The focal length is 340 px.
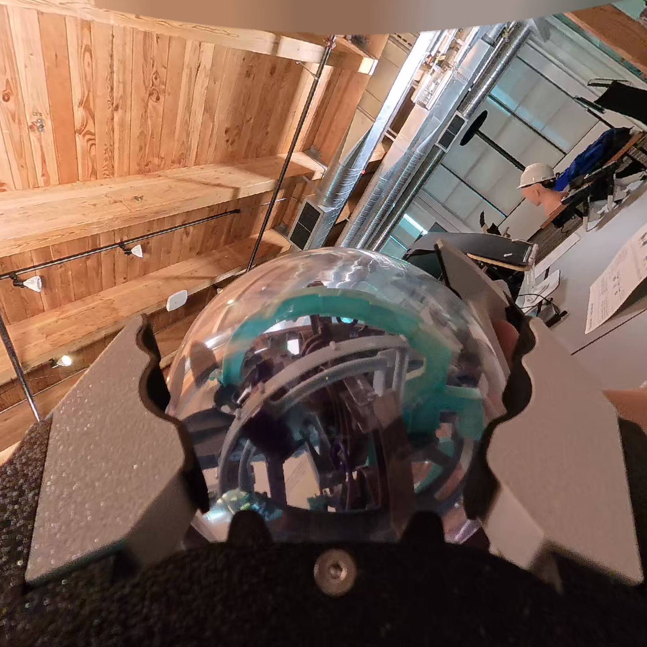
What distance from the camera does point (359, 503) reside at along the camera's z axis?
0.119 meters

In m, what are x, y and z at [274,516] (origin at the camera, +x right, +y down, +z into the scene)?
(-0.017, 0.070, 0.121)

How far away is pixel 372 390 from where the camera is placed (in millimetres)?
127

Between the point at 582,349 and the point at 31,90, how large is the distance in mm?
2915

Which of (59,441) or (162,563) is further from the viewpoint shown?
(59,441)

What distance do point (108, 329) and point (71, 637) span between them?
12.884ft

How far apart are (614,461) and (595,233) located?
167.1 centimetres

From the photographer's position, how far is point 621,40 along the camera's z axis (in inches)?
107.63

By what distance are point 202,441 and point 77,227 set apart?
9.345 ft

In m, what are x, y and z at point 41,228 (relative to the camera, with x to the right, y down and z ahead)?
(-1.751, -0.581, 2.259)

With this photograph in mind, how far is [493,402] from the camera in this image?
12.9cm

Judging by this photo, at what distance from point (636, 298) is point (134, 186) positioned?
10.512 ft

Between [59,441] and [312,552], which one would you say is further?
[59,441]

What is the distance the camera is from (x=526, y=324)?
0.114 m

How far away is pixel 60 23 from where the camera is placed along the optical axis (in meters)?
1.971

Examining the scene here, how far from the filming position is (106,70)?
227.7 centimetres

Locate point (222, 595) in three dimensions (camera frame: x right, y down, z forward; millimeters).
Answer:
(-14, 38, 46)

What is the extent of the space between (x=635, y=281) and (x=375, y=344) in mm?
874

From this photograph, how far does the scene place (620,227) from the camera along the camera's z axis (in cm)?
115.0

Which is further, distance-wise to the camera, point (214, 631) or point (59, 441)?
point (59, 441)

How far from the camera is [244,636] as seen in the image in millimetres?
42
